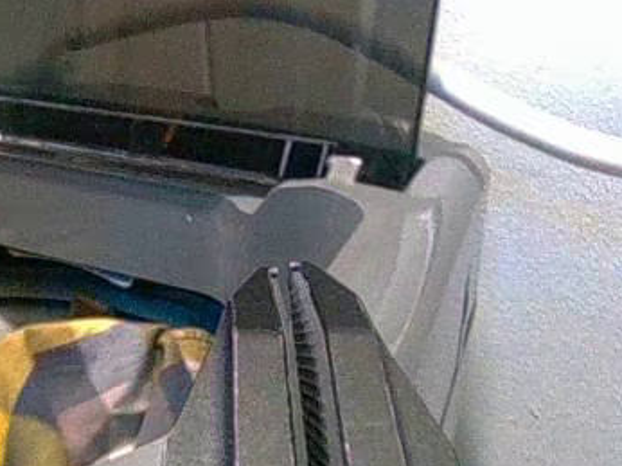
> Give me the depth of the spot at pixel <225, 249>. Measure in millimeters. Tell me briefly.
From the lens, the spot at pixel <225, 249> is about 412 millimeters away.
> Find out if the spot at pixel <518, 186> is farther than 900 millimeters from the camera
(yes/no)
no
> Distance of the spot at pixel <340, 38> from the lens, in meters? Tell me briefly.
The spot at pixel <340, 38> has a depth from the camera of 0.380 meters.
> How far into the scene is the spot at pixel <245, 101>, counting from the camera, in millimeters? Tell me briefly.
Measured from the camera, the spot at pixel <245, 101> is 410 millimeters away.
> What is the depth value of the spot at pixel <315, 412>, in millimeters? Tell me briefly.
The spot at pixel <315, 412> appears at a camera distance of 79 millimeters.
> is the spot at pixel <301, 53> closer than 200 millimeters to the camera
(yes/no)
no
